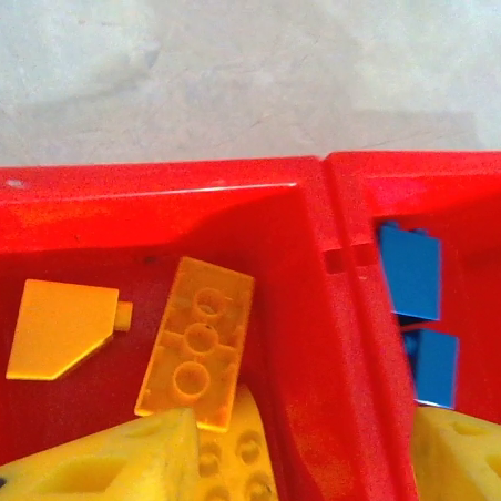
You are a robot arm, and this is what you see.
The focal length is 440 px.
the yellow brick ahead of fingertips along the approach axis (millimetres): 41
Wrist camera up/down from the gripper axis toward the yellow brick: down
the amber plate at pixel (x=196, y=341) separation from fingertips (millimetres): 74
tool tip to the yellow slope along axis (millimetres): 50
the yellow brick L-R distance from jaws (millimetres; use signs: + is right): -27
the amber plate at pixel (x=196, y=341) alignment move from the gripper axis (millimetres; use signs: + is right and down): (-38, 20)
